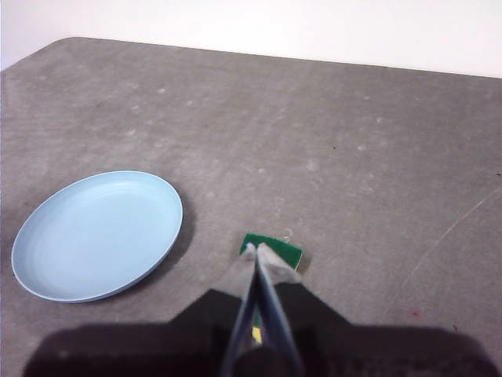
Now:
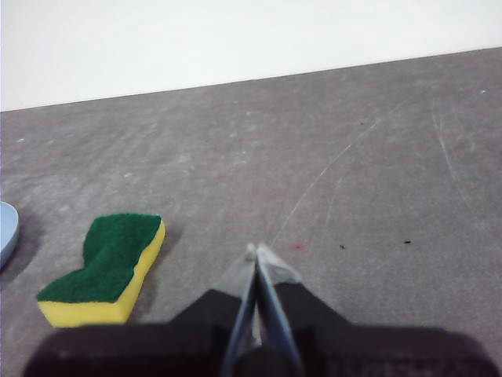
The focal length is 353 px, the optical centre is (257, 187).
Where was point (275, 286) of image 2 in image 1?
on the gripper
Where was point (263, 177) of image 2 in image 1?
[389, 216]
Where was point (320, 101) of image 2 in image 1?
[458, 125]
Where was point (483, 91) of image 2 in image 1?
out of view
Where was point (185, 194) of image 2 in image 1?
[314, 213]
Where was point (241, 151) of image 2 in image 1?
[368, 174]
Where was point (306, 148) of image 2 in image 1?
[435, 192]
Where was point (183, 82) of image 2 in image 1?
[313, 53]
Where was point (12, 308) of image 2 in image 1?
[180, 290]
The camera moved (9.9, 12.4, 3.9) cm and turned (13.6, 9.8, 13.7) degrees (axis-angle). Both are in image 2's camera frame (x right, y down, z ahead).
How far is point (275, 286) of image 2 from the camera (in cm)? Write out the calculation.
In image 1: it moves with the camera, so can't triangulate
Estimated depth ≈ 9.8 cm
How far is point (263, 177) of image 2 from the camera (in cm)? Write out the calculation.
In image 1: (389, 216)
Lens distortion: small
Without the rotation = (389, 216) rotated by (-13.6, -9.8, -13.7) degrees = (341, 274)
Parallax in y = 274 − 177 = 97 px
Pixels from centre = 274 − 187 = 87 px
Depth = (focal length × move down − pixels from centre × move ahead) / parallax = (353 × 12.4 − 87 × 3.9) / 97 = (4377.2 − 339.3) / 97 = 4037.9 / 97 = 41.6 cm
